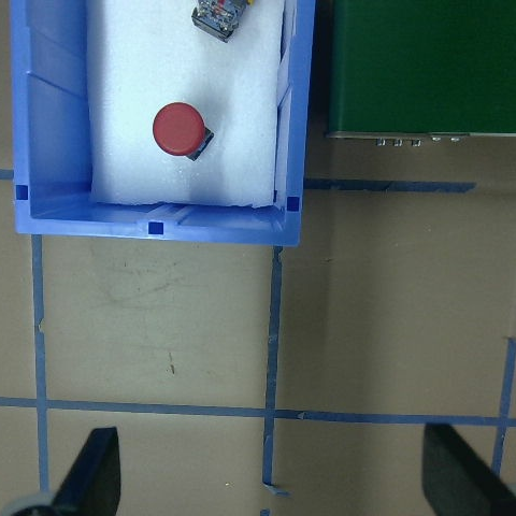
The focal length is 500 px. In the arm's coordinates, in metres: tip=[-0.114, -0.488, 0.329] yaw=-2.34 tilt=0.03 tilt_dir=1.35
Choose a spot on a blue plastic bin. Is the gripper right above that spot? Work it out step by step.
Blue plastic bin: pixel (52, 160)
Spot straight below the gripper: (251, 274)
Offset right in the picture: about -0.152 m
Offset up in the picture: about 0.107 m
Picture right, in the arm's axes = (cos(yaw), sin(yaw)) = (cos(-2.34), sin(-2.34)) = (-0.696, -0.718)
Picture up, in the arm's axes = (-sin(yaw), cos(yaw)) = (0.718, -0.696)
Move = offset right * picture right + offset up * picture up = -0.152 * (-0.696, -0.718) + 0.107 * (0.718, -0.696) = (0.183, 0.035) m
New position = tip + move = (-0.114, -0.488) + (0.183, 0.035) = (0.069, -0.453) m
Distance to move = sqrt(0.183^2 + 0.035^2) = 0.186 m
Lined up (within 0.02 m)? 0.186 >= 0.02, so no
